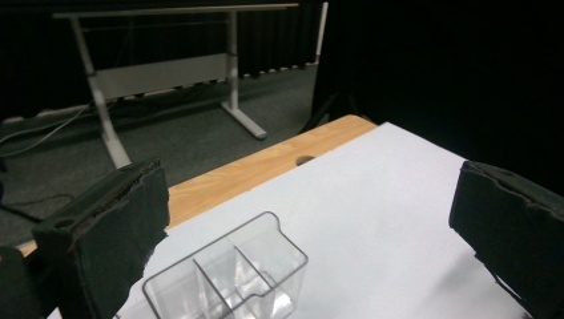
I'm trying to tell which is farther from the camera, point column 129, row 28 or point column 370, row 196. point column 129, row 28
From the camera's point of view, is point column 236, row 154 or point column 222, row 302 farther away? point column 236, row 154
Is the distance from the camera to point column 306, row 209 smaller than the distance from the camera to point column 25, row 116? yes
In this picture, how far from the camera is point column 311, row 117? No need to be exact. about 1.6 m
I'm wondering how far point column 129, row 28 is from point column 236, row 154. No need to be exact. about 0.9 m
Please estimate how far point column 306, row 209 lies from point column 25, row 116. No need to be exact. about 2.0 m
How far is point column 222, row 302 from point column 370, row 196? No need to be exact. about 0.3 m
